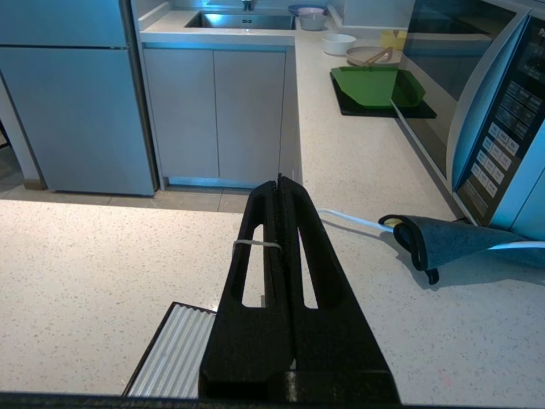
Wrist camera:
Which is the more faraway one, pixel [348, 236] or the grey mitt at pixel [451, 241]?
Pixel [348, 236].
